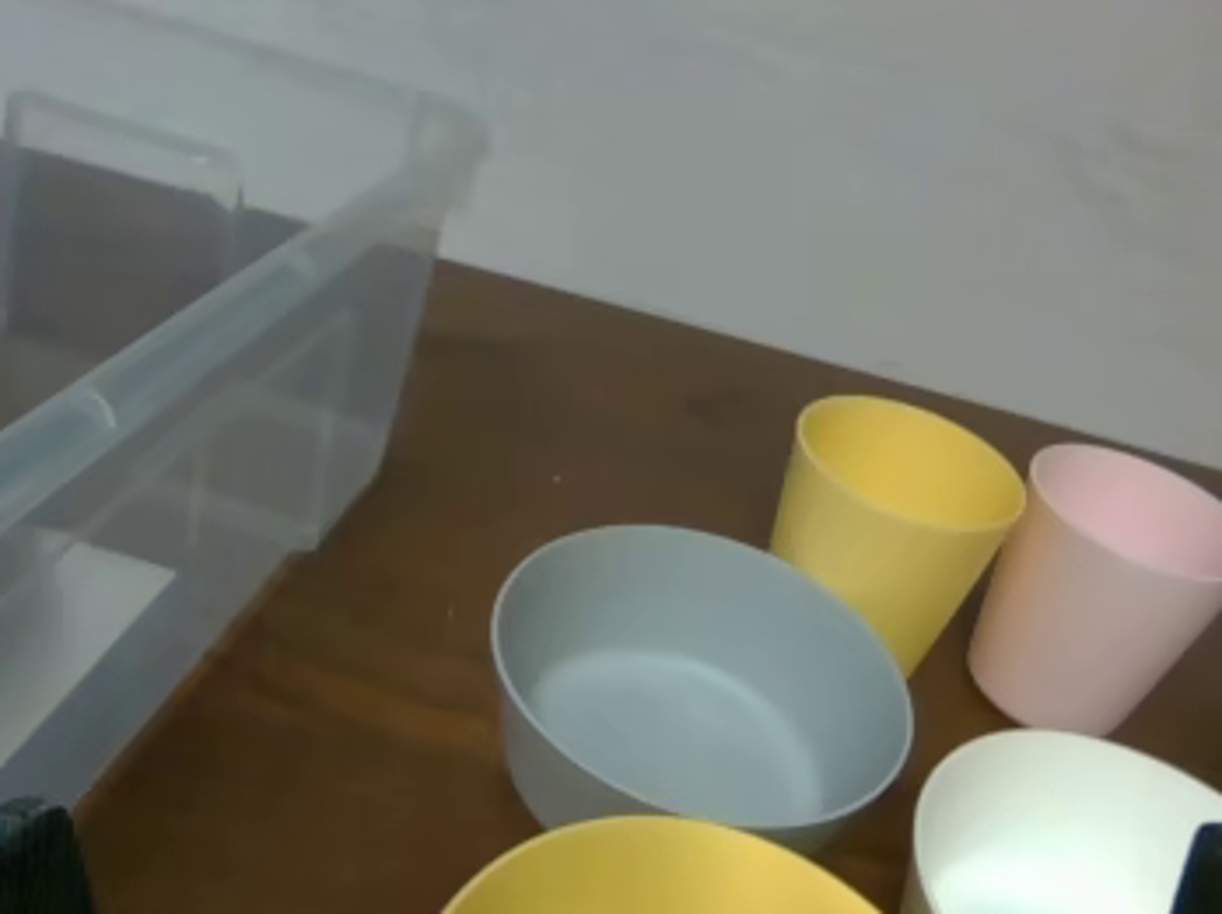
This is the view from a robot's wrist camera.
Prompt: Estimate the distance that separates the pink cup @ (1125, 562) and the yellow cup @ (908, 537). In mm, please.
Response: 68 mm.

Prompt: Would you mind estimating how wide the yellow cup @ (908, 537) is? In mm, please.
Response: 68 mm.

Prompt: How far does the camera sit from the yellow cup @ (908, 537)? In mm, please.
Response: 337 mm.

